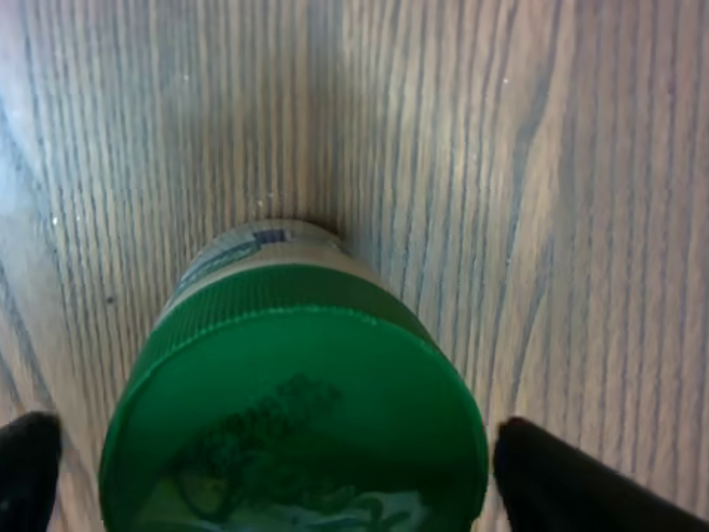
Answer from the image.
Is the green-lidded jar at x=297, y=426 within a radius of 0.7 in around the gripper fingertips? no
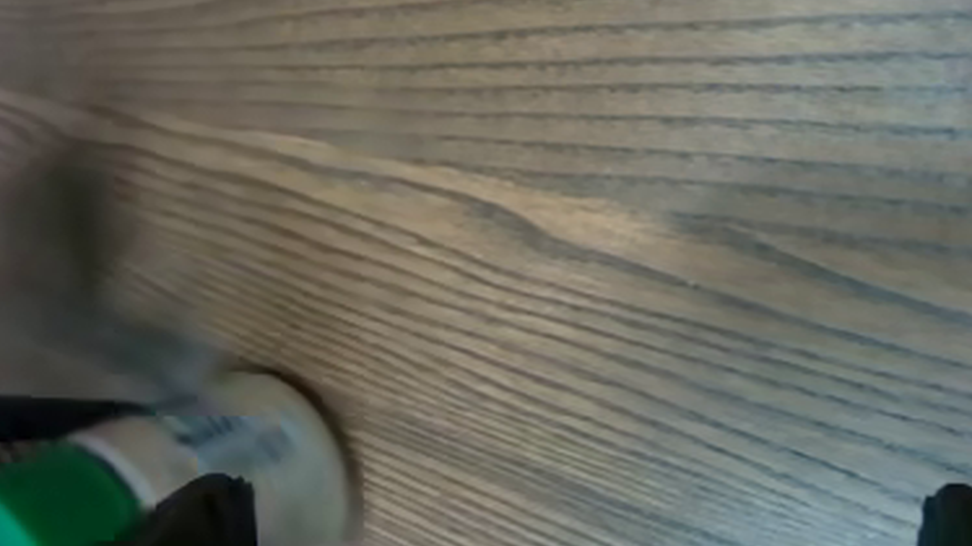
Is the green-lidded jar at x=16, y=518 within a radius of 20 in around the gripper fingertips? yes
